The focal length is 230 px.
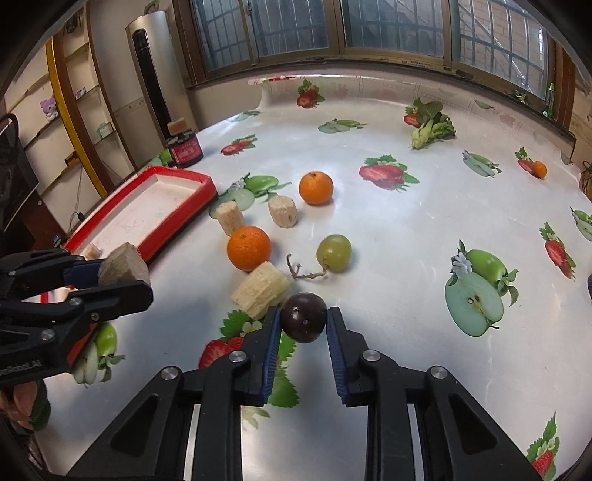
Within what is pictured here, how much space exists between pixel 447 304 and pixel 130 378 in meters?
0.262

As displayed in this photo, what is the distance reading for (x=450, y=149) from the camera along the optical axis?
29.7cm

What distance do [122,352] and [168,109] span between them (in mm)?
1944

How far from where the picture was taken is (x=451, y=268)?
6.36 inches

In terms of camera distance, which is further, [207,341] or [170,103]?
[170,103]

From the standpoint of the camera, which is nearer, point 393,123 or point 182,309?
point 182,309

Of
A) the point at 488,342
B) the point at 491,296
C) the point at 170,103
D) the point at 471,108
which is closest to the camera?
the point at 488,342

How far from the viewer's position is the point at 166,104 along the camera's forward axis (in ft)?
4.185

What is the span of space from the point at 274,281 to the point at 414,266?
0.111 metres

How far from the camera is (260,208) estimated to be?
0.239 meters

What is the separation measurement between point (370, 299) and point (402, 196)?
5.19 inches

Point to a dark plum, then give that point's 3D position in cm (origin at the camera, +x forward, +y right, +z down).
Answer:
(303, 318), at (11.2, 0.1, 3.2)

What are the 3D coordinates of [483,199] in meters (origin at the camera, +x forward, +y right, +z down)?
(0.211, 0.226, -0.068)

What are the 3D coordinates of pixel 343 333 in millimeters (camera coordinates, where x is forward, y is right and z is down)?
(95, 18, 35)

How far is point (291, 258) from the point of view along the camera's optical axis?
18.9cm

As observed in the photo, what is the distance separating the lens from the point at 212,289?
17.9 centimetres

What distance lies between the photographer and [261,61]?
1181 millimetres

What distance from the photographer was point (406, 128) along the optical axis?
36.1 centimetres
